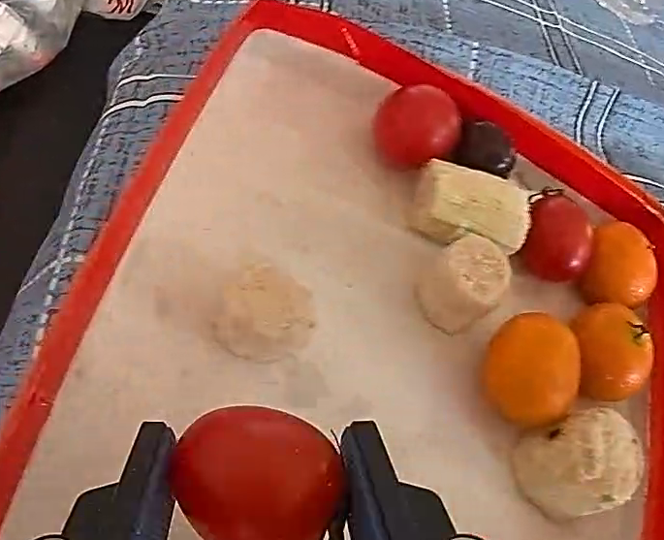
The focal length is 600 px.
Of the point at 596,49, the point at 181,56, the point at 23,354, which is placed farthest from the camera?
the point at 596,49

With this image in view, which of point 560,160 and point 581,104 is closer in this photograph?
point 560,160

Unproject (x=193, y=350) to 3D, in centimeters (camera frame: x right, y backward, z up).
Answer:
(-3.9, -16.3, -2.3)

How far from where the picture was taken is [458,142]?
0.696ft

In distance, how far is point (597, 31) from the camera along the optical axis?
353mm

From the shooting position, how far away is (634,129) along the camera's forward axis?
293mm

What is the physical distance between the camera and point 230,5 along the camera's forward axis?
251mm

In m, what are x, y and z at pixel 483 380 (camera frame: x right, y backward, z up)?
(0.051, -0.193, -0.036)

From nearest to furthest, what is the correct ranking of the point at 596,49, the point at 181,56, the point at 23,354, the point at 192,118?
the point at 23,354
the point at 192,118
the point at 181,56
the point at 596,49

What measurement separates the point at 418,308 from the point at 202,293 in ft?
0.233

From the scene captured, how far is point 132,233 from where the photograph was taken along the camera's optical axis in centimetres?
15.9

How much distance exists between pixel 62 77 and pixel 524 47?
0.513 meters

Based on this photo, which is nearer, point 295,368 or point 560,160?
point 295,368

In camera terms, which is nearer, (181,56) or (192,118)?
(192,118)

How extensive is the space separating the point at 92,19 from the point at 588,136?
2.012ft

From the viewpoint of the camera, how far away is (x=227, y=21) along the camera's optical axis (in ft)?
0.796

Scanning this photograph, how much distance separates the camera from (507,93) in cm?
26.8

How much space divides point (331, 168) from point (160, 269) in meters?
0.072

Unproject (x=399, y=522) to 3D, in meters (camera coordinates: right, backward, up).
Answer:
(0.011, -0.087, -0.039)

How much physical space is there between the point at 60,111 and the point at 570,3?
0.508 meters

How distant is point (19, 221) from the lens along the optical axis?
51.5cm

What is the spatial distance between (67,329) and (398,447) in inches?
3.96

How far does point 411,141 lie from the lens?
0.668 ft
